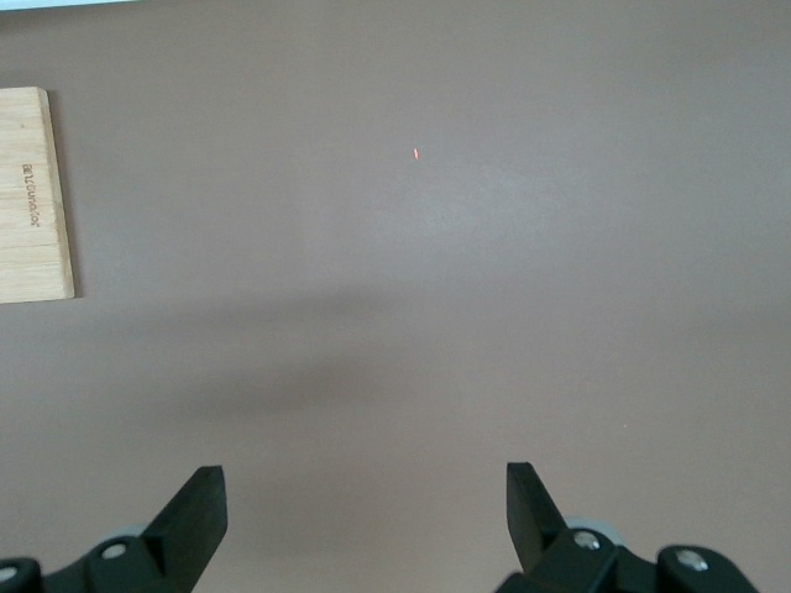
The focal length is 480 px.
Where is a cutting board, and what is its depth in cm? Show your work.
Location: (33, 243)
Edge pixels: (37, 88), (37, 300)
Size in the image = 300 − 88 = 212 px
True size ≈ 23.8 cm
Distance from the camera = focal length × true size ÷ size in the image = 480 × 23.8 ÷ 212 = 53.9 cm
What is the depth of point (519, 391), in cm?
57.8
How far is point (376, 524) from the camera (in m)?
0.59
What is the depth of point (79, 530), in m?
0.59
